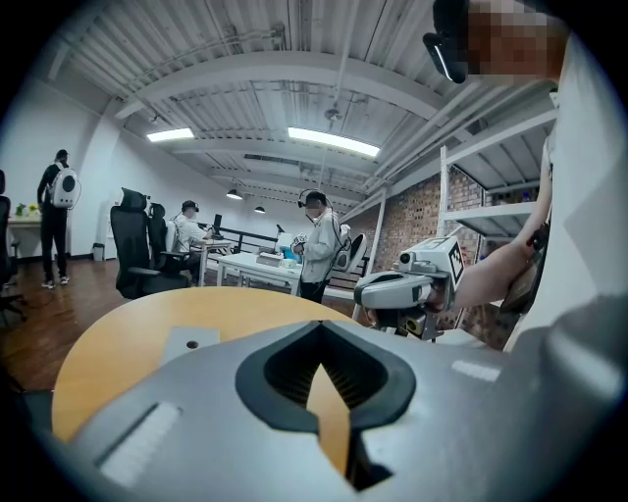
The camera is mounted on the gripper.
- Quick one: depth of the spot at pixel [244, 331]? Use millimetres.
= 435
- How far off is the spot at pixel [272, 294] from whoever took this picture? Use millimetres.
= 797
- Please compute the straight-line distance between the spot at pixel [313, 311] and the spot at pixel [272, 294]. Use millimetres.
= 261
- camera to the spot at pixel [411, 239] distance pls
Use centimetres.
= 219.3
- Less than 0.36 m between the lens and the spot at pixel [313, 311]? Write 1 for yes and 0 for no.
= 0
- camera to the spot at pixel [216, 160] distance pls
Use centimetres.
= 361.5
